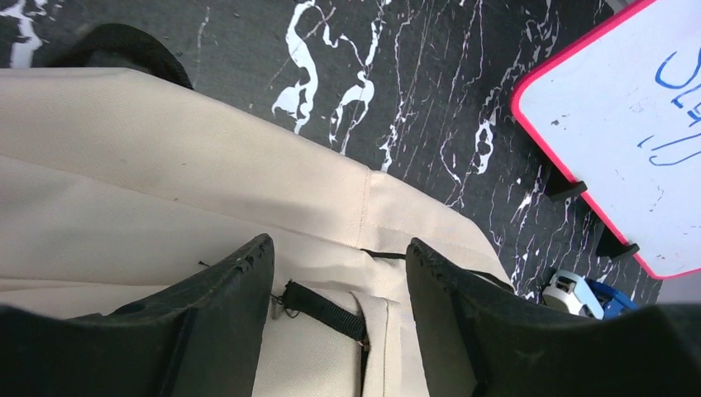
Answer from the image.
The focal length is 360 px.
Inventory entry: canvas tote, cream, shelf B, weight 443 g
what's the forward distance to the bag located at (165, 166) from the fingertips along the gripper's pointing direction Answer: Around 15 mm to go.
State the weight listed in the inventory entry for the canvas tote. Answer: 443 g
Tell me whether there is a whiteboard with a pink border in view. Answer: Yes, there is.
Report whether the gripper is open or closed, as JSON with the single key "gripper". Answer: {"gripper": "open"}
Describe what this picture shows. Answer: A black gripper is held over cream-coloured fabric with a black strap, on a black surface with white marble-like veins, near a pink-edged whiteboard with blue writing.
